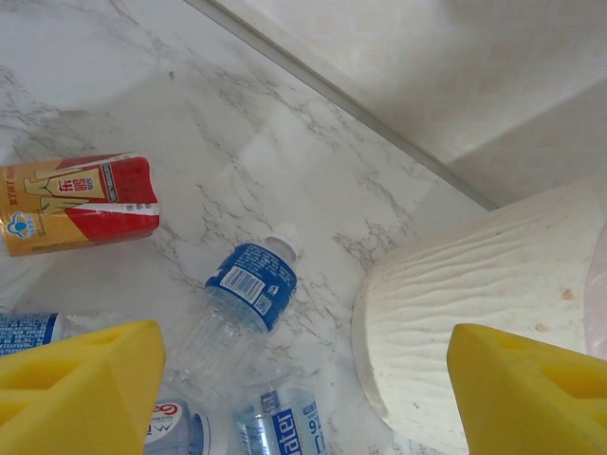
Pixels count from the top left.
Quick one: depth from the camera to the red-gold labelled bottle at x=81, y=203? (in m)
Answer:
That's 0.232 metres.
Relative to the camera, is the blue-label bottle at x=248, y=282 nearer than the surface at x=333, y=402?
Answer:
Yep
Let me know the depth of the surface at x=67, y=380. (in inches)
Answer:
Close to 2.5 inches.
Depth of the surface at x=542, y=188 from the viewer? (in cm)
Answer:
It's 56.4 centimetres away.
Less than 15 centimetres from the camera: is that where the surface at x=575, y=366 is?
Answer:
Yep
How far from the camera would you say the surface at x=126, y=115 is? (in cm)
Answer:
Depth: 32.0 centimetres.
